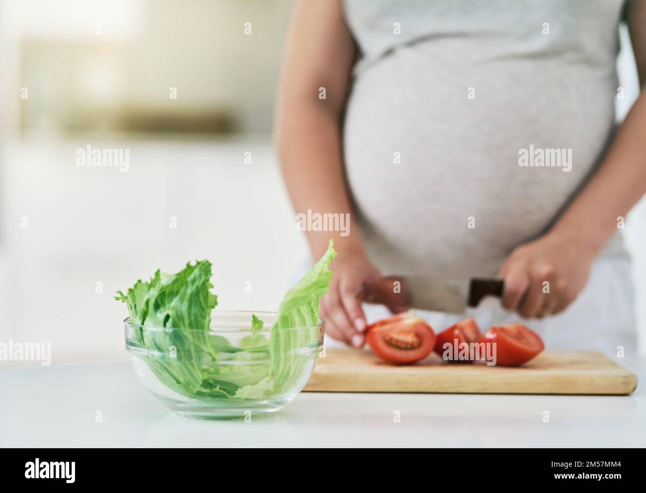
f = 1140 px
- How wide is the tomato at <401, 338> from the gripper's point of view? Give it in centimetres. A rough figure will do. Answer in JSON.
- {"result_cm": 7}
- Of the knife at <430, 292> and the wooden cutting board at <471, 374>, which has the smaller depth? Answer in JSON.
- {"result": "wooden cutting board"}
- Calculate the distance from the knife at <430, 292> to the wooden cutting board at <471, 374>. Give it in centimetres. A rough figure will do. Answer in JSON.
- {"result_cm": 26}
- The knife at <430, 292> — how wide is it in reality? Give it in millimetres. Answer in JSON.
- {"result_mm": 40}
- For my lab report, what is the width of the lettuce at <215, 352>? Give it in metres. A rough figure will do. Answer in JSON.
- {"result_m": 0.15}
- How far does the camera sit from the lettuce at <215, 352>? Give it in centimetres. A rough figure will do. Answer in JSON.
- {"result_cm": 91}
